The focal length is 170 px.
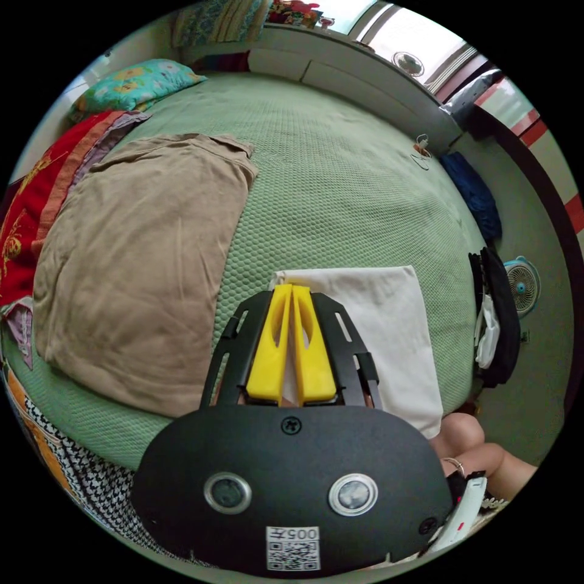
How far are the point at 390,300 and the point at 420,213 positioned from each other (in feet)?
1.109

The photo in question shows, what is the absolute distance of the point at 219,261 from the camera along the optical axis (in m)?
0.187

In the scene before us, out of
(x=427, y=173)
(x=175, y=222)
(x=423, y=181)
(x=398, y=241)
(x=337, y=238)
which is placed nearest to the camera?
(x=175, y=222)

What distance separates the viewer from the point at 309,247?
0.241 meters

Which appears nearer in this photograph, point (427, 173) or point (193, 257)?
point (193, 257)

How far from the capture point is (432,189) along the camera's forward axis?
528 millimetres

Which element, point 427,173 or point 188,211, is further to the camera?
point 427,173

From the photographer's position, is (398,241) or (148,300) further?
(398,241)

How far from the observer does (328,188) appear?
0.284 meters

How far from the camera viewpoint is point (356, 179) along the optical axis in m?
0.322

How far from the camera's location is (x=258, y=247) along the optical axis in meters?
0.217

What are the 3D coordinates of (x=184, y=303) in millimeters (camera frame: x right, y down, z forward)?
(-117, 7, 159)

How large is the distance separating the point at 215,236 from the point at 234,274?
0.051 m

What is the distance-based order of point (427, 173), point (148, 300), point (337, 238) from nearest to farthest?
point (148, 300), point (337, 238), point (427, 173)

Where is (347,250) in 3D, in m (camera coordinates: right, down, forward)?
(0.085, -0.074, 0.262)

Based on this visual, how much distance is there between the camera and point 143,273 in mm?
140

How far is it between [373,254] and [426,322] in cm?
18.0

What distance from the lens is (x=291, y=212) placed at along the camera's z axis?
0.244 metres

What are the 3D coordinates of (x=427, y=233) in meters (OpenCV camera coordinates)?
(0.368, -0.175, 0.372)

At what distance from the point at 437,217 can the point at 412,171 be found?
0.278m

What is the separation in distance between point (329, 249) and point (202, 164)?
23.1 centimetres

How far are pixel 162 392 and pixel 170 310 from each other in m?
0.097

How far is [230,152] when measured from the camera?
0.212m
